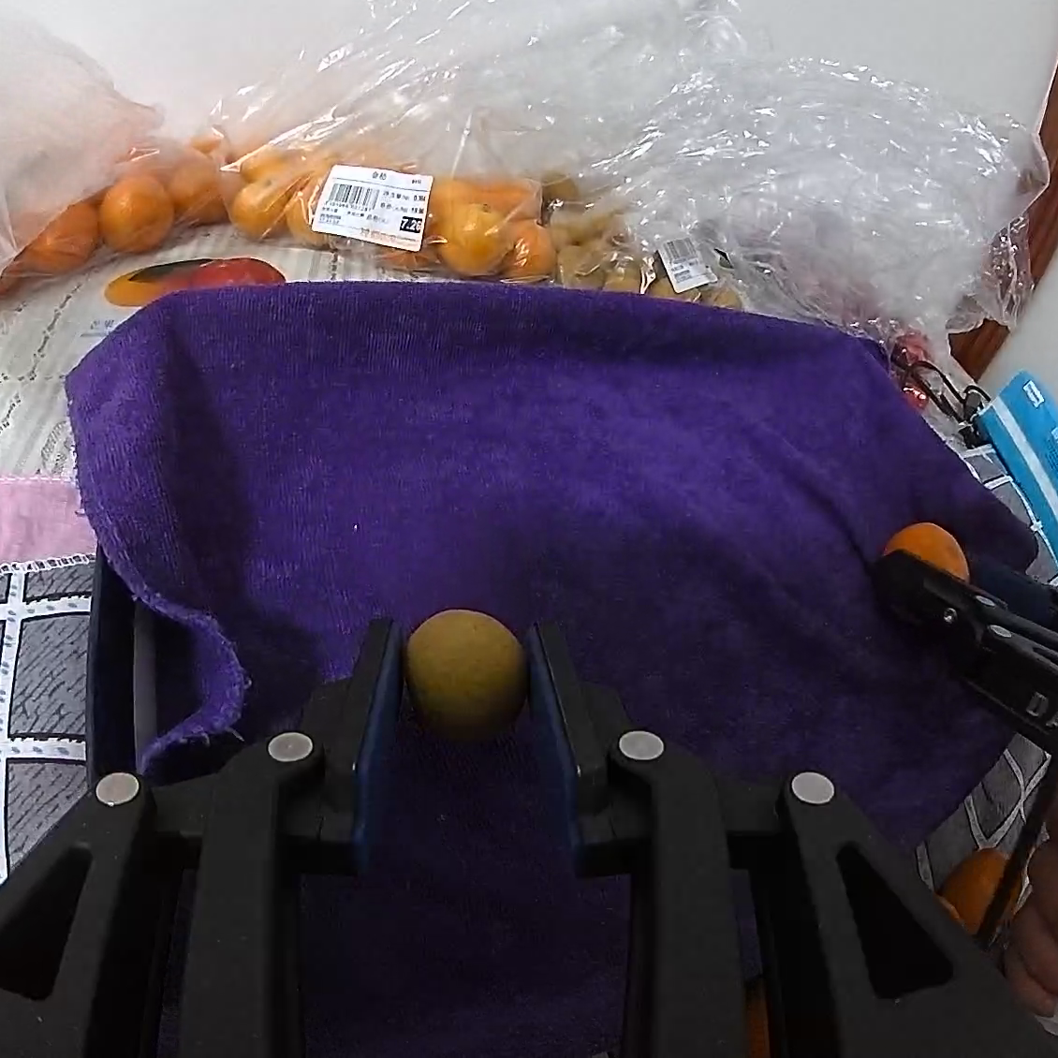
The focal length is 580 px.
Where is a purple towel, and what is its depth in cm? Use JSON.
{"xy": [520, 450], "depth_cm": 18.7}
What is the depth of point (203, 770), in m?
0.092
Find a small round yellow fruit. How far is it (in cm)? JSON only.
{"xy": [466, 688], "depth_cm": 10.6}
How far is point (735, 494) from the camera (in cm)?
19.5
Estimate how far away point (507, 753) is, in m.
0.123
